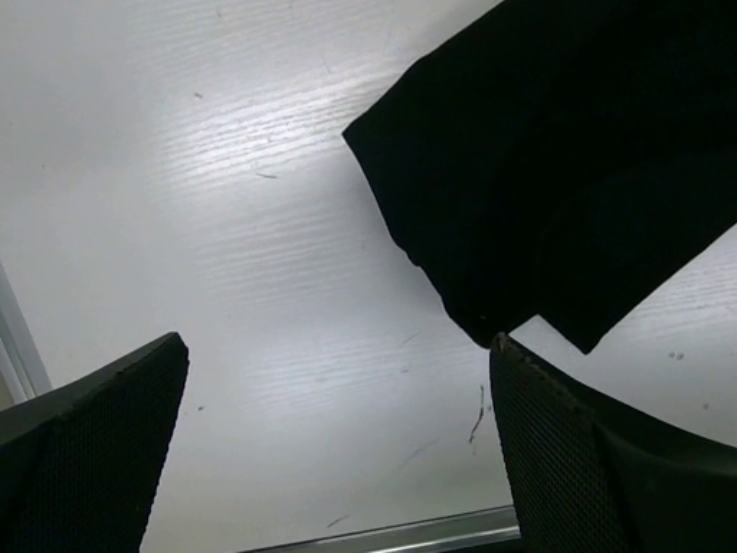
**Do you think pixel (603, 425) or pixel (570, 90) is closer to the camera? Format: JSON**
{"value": "pixel (603, 425)"}

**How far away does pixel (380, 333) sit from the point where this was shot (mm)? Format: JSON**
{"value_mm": 345}

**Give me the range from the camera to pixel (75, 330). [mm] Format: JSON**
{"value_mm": 351}

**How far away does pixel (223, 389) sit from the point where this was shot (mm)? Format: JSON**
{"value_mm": 358}

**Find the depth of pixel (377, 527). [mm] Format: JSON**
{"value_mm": 383}

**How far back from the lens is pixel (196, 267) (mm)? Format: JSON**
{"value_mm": 337}

